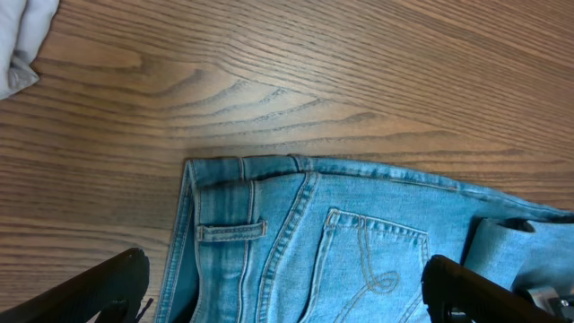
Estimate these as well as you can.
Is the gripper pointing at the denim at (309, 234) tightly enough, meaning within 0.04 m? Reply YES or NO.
NO.
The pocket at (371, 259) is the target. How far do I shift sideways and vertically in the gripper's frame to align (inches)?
3.0 in right, 4.7 in down.
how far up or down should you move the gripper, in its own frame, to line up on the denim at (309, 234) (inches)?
3.1 in down.
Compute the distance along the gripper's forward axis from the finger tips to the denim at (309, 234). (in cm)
About 10.8 cm.
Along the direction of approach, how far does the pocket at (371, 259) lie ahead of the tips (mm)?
About 124 mm.
